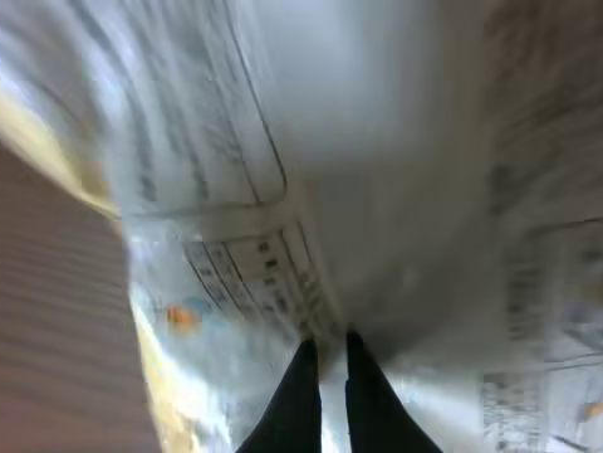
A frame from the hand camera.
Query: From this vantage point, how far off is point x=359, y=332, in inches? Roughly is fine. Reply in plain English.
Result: Point x=359, y=332 appears at a camera distance of 5 inches.
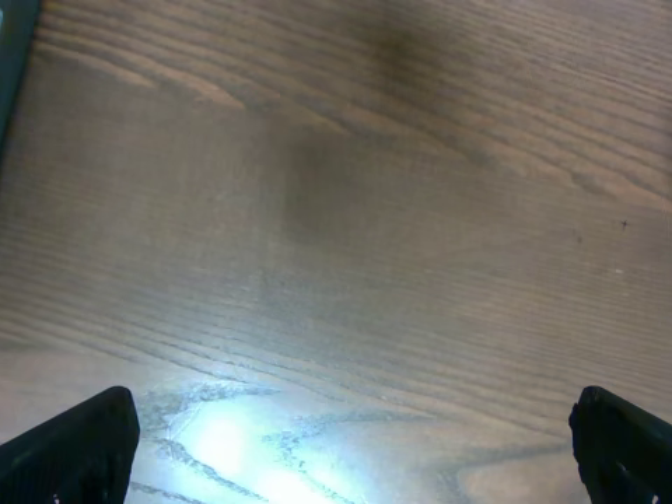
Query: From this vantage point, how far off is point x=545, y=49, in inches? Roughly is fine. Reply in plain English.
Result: Point x=545, y=49 appears at a camera distance of 13 inches.
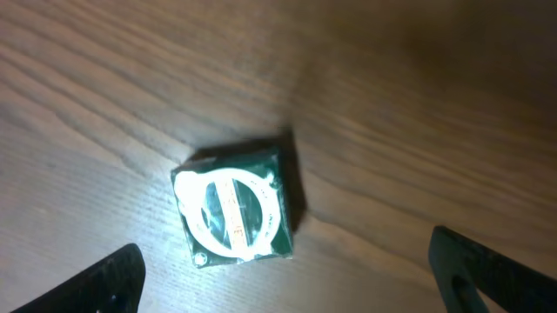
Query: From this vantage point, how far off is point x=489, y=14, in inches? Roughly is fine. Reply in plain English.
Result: Point x=489, y=14 appears at a camera distance of 6 inches.
